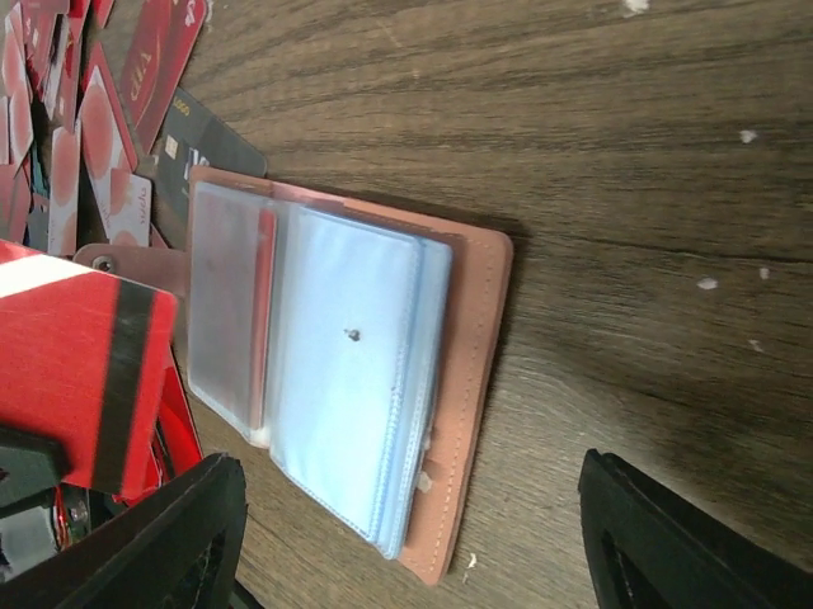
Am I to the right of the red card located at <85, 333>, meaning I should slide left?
Yep
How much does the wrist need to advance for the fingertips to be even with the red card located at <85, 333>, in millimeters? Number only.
58
